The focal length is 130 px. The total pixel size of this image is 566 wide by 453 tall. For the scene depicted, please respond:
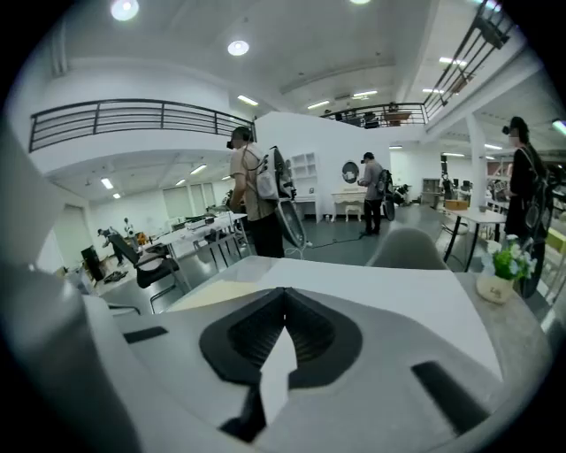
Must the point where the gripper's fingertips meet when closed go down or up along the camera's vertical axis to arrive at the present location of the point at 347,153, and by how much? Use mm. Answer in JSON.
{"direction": "up", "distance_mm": 1852}

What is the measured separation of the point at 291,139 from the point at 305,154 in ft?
2.40

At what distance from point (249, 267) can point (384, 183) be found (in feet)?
8.22

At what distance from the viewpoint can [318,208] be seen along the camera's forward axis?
11.827ft

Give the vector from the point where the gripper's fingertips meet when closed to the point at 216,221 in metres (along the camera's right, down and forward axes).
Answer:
(-0.940, -0.050, 1.657)

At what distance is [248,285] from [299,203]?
3625mm

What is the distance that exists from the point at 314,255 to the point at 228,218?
4.729 ft

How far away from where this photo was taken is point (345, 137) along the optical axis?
3031 mm

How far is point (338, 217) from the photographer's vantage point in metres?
3.67

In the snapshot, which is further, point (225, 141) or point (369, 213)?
point (225, 141)

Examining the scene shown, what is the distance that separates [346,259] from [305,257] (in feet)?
2.00

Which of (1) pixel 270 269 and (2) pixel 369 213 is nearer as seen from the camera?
(1) pixel 270 269

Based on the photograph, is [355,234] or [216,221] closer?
[216,221]

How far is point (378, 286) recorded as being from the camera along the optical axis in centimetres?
35.2

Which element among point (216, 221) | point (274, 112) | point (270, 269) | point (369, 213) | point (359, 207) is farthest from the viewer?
point (274, 112)

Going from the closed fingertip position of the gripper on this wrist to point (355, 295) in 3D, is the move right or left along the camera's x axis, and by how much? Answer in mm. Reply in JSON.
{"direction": "right", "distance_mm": 223}

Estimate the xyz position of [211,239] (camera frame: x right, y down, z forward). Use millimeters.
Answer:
(-1105, 277, 1906)

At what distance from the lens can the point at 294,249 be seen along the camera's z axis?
231.9 centimetres

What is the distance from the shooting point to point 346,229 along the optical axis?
279.9 centimetres

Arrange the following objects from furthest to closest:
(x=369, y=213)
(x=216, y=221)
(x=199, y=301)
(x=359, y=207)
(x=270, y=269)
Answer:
(x=359, y=207) → (x=369, y=213) → (x=216, y=221) → (x=270, y=269) → (x=199, y=301)

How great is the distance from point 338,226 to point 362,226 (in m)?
0.55

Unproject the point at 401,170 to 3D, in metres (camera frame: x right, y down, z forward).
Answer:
(4.615, -1.993, 4.013)

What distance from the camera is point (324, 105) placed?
6066 millimetres

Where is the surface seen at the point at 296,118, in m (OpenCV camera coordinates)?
(0.396, -3.121, 3.442)

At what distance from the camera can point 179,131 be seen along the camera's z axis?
2.38 meters

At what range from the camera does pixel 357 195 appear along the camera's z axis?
9.821 ft

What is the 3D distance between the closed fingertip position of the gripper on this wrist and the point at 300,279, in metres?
0.40
